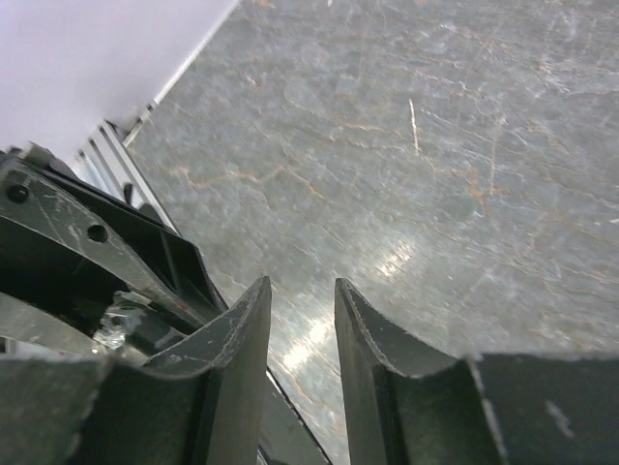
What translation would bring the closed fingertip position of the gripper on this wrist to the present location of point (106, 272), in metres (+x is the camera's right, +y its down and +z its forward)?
(-0.089, -0.003, 0.021)

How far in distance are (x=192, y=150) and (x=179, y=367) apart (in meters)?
0.541

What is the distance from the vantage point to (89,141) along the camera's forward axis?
680 millimetres

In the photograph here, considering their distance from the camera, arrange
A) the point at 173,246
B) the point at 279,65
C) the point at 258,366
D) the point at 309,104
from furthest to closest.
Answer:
1. the point at 279,65
2. the point at 309,104
3. the point at 173,246
4. the point at 258,366

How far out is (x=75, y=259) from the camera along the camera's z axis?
0.167 meters

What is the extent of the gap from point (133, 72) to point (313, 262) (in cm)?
47.3

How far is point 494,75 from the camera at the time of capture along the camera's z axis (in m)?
0.398

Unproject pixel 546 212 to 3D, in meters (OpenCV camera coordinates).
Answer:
(0.224, -0.019, 0.351)

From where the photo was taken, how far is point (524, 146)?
0.371m

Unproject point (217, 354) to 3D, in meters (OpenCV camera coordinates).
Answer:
(-0.019, 0.025, 0.078)

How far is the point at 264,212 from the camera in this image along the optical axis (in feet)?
1.600

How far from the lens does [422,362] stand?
7.0 cm

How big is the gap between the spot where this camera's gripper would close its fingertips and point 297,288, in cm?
30.0

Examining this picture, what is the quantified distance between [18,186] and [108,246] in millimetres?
41

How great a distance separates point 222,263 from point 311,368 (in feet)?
0.587

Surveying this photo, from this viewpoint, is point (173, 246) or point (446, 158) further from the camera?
point (446, 158)

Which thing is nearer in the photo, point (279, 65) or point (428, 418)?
point (428, 418)

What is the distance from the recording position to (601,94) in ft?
1.155

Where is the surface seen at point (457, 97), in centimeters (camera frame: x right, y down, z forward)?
(16.4, -14.8, 41.0)

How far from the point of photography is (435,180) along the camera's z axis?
0.402 m

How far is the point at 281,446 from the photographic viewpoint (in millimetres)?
410

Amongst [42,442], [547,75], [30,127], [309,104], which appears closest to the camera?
[42,442]

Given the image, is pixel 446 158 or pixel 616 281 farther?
pixel 446 158

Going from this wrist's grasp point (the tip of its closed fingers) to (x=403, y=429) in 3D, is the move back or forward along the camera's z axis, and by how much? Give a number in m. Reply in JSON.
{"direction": "back", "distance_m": 0.092}

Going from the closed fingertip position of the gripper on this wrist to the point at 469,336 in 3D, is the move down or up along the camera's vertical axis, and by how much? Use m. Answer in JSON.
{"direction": "down", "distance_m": 0.077}

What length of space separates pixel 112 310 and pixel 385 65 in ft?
1.367

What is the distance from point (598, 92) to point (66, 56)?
68.6 centimetres
